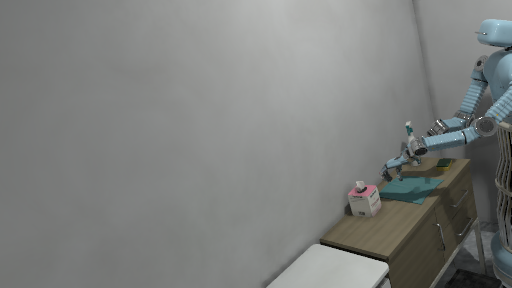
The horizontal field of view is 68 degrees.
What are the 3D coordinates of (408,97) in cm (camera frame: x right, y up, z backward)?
(97.9, 29.9, -244.8)

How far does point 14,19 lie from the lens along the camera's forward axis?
3.414ft

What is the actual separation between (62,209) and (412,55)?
2.218 metres

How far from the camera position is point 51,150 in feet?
3.625

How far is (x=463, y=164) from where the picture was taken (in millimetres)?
2140

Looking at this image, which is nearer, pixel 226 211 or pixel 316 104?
pixel 226 211

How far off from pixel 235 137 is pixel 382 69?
1.160 meters

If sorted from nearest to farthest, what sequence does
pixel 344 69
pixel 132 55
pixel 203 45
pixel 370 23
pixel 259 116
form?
pixel 132 55 < pixel 203 45 < pixel 259 116 < pixel 344 69 < pixel 370 23

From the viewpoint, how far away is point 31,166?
1073 millimetres

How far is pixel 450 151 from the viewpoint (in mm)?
2698

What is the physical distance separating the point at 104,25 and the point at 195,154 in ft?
1.741

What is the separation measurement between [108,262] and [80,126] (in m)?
0.440

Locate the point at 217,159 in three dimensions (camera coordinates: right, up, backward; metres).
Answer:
(-0.150, -0.060, -1.486)

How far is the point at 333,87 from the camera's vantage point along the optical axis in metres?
1.947

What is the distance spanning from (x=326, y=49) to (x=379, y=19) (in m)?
0.539

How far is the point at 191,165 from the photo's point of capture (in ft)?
4.627

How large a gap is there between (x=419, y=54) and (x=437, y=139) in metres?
0.987

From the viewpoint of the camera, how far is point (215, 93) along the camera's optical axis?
1.475 m

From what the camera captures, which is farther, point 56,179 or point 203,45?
point 203,45

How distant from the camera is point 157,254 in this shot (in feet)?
4.354

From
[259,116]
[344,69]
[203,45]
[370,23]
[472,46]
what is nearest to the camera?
[203,45]

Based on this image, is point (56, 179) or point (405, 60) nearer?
point (56, 179)

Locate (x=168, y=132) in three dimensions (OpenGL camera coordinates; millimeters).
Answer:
(-309, 41, -1347)
